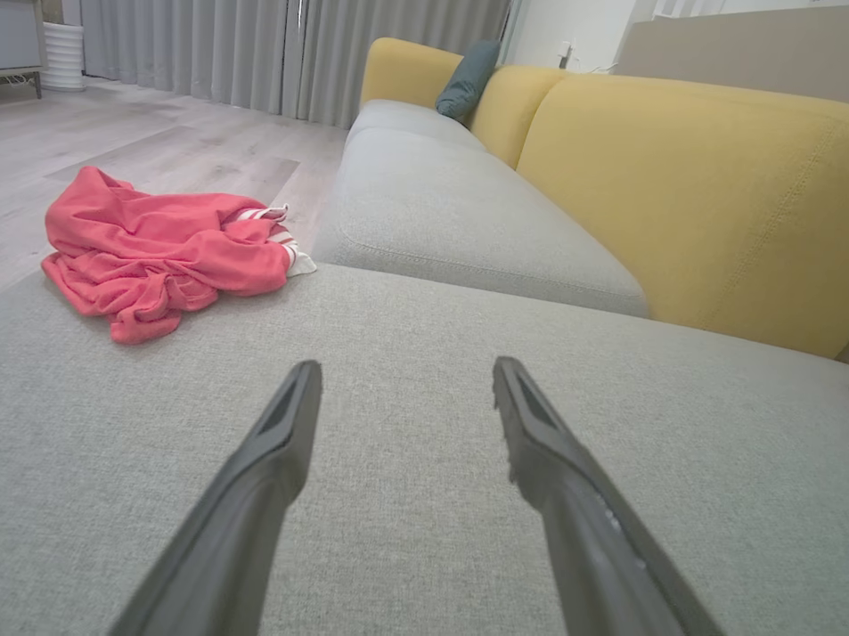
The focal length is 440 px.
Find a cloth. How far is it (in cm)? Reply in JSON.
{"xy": [205, 258], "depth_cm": 33.1}
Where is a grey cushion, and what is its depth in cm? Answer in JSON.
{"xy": [438, 218], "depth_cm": 72.2}
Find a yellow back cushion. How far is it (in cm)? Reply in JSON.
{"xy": [759, 196], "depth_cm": 61.5}
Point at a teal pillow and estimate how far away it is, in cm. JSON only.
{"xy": [459, 98], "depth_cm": 226.6}
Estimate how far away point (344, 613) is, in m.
0.182
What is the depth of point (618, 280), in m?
0.730
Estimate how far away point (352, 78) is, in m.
3.382
